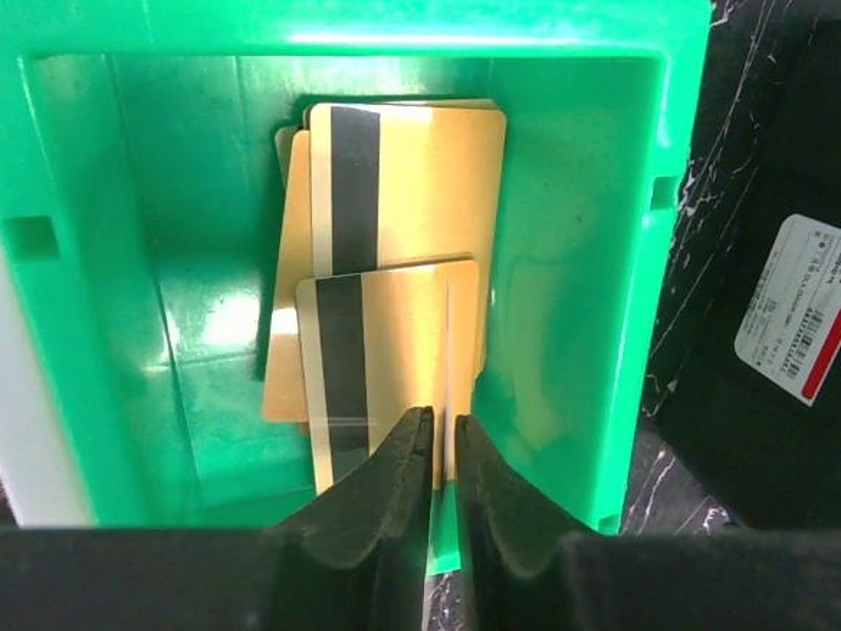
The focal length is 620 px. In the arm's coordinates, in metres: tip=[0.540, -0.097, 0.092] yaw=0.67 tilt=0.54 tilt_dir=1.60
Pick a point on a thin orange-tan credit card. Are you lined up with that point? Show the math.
Thin orange-tan credit card: pixel (387, 321)
Going straight down, the gripper lands at: (392, 348)
Offset right in the image ~ -0.001 m
Offset up in the image ~ 0.010 m
Image right, in the arm's axes = (cos(yaw), sin(yaw)) = (cos(0.67), sin(0.67)) = (0.784, 0.621)
Image up, in the arm's axes = (-sin(yaw), cos(yaw)) = (-0.621, 0.784)
Move = offset right * image right + offset up * image up = -0.001 * (0.784, 0.621) + 0.010 * (-0.621, 0.784) = (-0.007, 0.007) m
Goal = tip + move = (0.540, -0.097) + (-0.007, 0.007) = (0.533, -0.090) m
Length of the move = sqrt((-0.007)**2 + 0.007**2) = 0.010 m
Lined up (within 0.02 m)? 0.010 < 0.02, so yes
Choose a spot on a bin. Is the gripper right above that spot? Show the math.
Bin: pixel (124, 98)
Going straight down, the gripper lands at: (392, 348)
Offset right in the image ~ -0.060 m
Offset up in the image ~ 0.071 m
Image right, in the arm's axes = (cos(yaw), sin(yaw)) = (cos(0.67), sin(0.67)) = (0.784, 0.621)
Image up, in the arm's axes = (-sin(yaw), cos(yaw)) = (-0.621, 0.784)
Move = offset right * image right + offset up * image up = -0.060 * (0.784, 0.621) + 0.071 * (-0.621, 0.784) = (-0.091, 0.018) m
Goal = tip + move = (0.540, -0.097) + (-0.091, 0.018) = (0.449, -0.079) m
Length of the move = sqrt((-0.091)**2 + 0.018**2) = 0.093 m
Lined up (within 0.02 m)? 0.093 >= 0.02, so no
